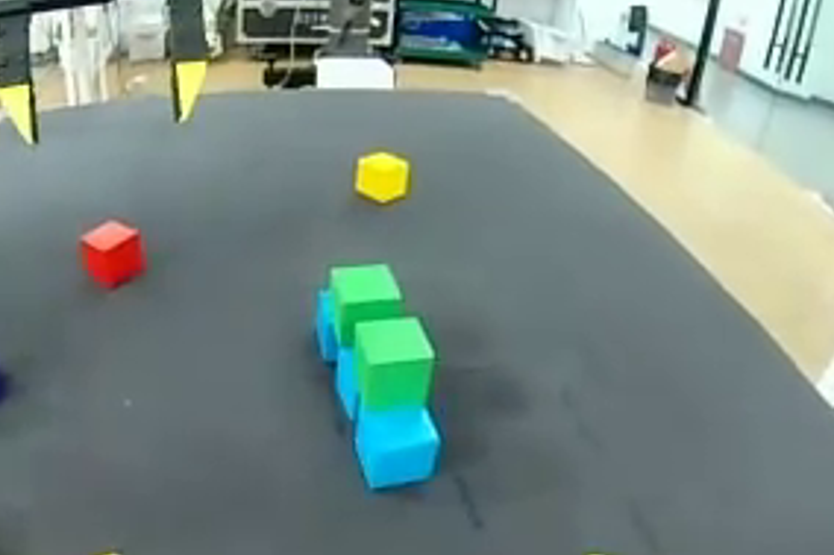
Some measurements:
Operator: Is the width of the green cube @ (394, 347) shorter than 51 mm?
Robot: yes
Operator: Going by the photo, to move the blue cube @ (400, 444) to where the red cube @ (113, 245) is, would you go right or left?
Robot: left
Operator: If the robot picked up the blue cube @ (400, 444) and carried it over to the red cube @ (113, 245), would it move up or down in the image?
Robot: up
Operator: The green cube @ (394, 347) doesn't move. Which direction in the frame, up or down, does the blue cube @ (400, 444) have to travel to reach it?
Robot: up
